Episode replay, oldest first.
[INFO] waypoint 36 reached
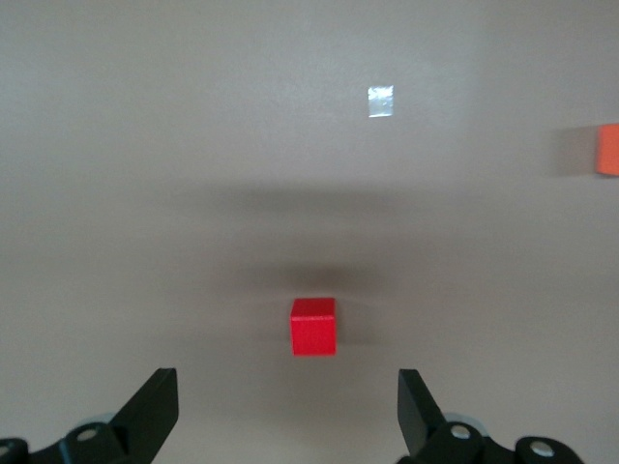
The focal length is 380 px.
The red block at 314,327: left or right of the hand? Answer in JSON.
{"answer": "right"}
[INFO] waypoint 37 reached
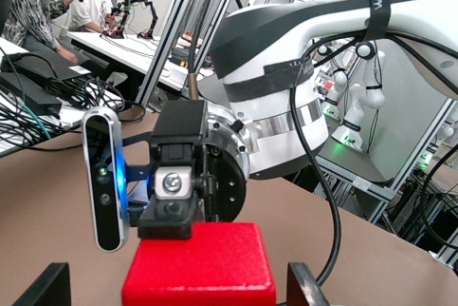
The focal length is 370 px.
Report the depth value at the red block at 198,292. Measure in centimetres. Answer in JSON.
{"answer_cm": 13.0}
